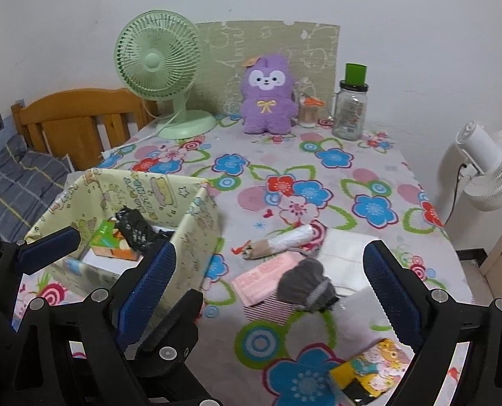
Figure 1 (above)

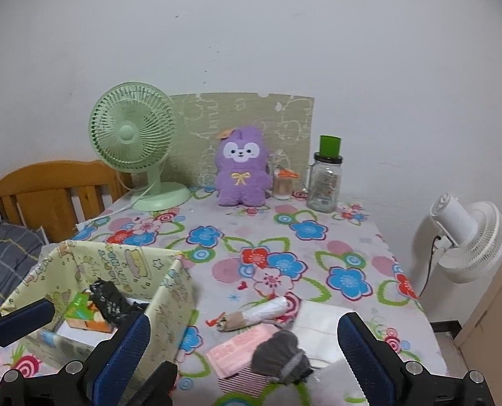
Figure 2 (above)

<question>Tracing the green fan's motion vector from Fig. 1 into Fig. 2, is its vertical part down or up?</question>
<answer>Down</answer>
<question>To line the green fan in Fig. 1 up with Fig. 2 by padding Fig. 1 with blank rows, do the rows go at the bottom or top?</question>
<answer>Top</answer>
